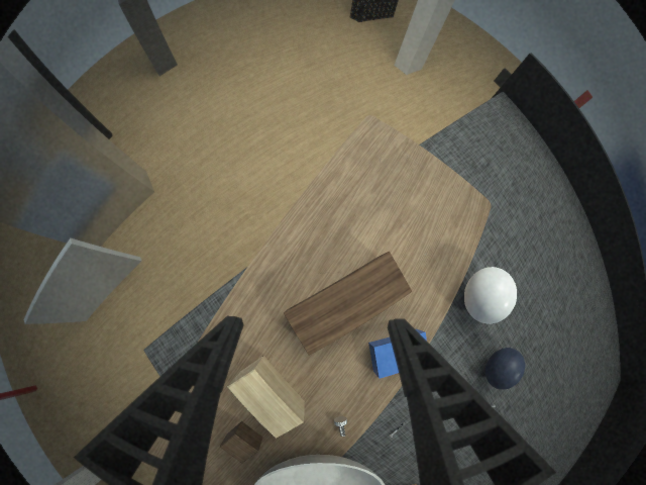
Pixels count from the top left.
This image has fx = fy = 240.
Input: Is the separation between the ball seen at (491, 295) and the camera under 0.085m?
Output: No
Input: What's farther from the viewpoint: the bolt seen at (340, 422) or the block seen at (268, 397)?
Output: The bolt
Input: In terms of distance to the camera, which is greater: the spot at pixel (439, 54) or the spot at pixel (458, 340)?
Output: The spot at pixel (439, 54)
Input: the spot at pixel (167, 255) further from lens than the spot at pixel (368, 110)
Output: No
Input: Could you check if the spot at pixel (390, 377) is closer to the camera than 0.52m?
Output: Yes
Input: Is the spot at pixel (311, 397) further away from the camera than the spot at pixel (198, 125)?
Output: No
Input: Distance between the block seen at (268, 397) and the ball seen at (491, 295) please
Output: 0.238m
